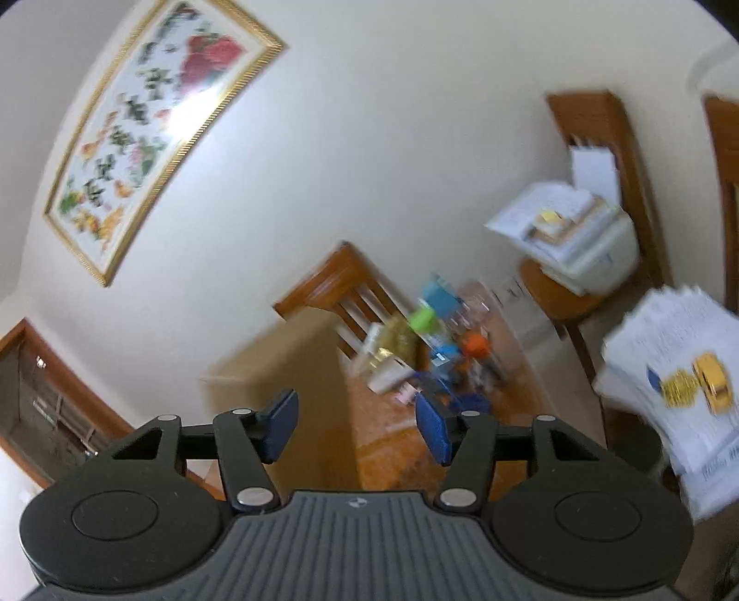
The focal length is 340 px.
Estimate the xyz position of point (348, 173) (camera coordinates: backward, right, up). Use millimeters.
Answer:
(-1109, -32, 489)

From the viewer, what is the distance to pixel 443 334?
1.836ft

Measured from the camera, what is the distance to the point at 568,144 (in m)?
0.870

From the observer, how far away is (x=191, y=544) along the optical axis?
0.040 metres

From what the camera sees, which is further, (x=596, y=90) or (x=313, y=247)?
(x=313, y=247)

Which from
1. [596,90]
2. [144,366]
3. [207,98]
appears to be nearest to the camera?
[596,90]

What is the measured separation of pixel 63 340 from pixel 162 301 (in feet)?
3.447

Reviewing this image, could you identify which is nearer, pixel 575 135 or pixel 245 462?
pixel 245 462

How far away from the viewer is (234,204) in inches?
46.72

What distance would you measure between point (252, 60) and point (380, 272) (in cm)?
92.6

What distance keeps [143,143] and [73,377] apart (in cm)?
161.2

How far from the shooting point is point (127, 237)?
4.155 feet

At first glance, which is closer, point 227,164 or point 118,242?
point 227,164

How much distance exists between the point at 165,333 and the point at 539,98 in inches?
74.30

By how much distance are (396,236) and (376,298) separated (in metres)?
0.247

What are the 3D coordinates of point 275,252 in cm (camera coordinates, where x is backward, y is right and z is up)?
(-127.4, -31.1, 24.5)

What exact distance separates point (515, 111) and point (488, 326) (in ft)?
2.833

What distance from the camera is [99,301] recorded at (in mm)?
1455

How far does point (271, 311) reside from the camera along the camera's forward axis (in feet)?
4.605

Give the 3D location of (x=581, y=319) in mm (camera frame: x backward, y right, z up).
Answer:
(-817, 631, -8)

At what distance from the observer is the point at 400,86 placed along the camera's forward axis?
932mm

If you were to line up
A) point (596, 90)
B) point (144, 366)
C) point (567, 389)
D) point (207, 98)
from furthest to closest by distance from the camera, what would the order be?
point (144, 366), point (567, 389), point (207, 98), point (596, 90)

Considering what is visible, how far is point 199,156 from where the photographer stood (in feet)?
3.582
